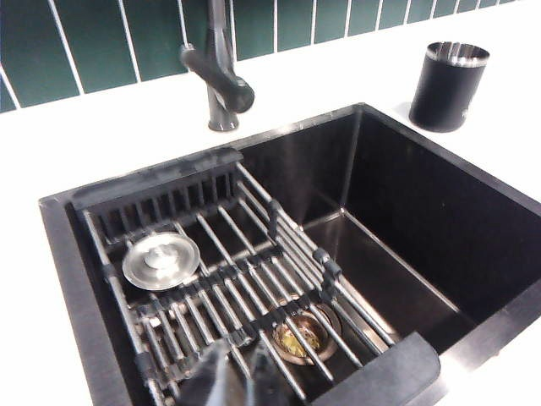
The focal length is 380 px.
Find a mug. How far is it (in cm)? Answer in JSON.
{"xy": [448, 76], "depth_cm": 52.3}
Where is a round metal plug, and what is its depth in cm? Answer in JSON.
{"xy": [161, 260], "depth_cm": 44.3}
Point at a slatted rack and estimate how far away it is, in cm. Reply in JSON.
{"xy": [221, 278], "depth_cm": 44.7}
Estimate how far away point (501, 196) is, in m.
0.47
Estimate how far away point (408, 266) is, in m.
0.64
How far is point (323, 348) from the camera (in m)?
0.55
